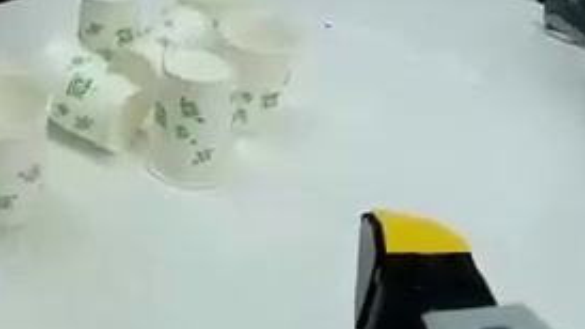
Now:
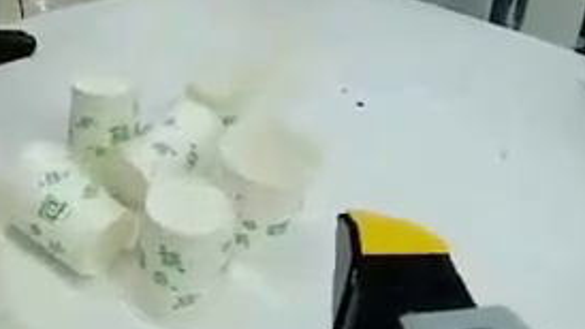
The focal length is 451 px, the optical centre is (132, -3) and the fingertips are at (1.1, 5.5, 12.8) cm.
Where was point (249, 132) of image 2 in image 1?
[239, 22]
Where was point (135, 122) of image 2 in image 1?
[137, 27]
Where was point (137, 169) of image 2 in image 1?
[145, 58]
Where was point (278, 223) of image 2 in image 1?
[271, 93]
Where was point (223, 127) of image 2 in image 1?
[214, 26]
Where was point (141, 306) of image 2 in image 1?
[163, 169]
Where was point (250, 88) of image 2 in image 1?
[235, 3]
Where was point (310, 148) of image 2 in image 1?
[292, 31]
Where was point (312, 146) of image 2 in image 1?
[294, 30]
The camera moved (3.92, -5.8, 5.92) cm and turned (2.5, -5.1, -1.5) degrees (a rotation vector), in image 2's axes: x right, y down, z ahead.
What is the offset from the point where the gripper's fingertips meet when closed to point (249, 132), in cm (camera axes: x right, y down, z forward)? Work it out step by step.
Match in image 1: (239, 22)
Lens distortion: too large to triangulate
Depth ≈ 30.6 cm
Right of the camera ≈ 8.4 cm
Down from the camera ≈ 9.7 cm
Offset = (right, down, depth) - fingertips = (8.4, 9.7, 30.6) - (1.1, 5.5, 12.8) = (7.3, 4.2, 17.8) cm
Would the fingertips close on that exact spot? no
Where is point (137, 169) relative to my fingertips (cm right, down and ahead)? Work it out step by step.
Match in image 1: (145, 58)
Lens distortion: too large to triangulate
Depth ≈ 31.4 cm
Right of the camera ≈ 0.4 cm
Down from the camera ≈ 12.6 cm
Offset = (right, down, depth) - fingertips = (0.4, 12.6, 31.4) - (1.1, 5.5, 12.8) = (-0.7, 7.1, 18.6) cm
Would the fingertips close on that exact spot? no
